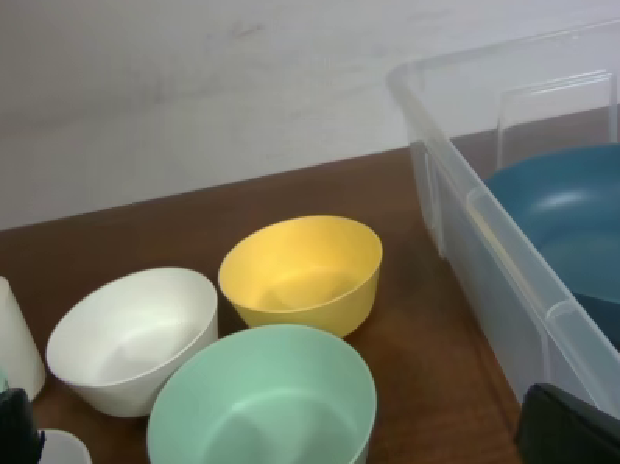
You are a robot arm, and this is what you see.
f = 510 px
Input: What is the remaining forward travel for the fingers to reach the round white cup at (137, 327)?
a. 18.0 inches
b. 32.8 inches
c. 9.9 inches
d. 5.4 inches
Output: c
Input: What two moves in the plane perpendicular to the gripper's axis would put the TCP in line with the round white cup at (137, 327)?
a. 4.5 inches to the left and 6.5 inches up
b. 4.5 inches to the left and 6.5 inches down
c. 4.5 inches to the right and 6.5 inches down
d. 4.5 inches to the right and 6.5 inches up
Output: b
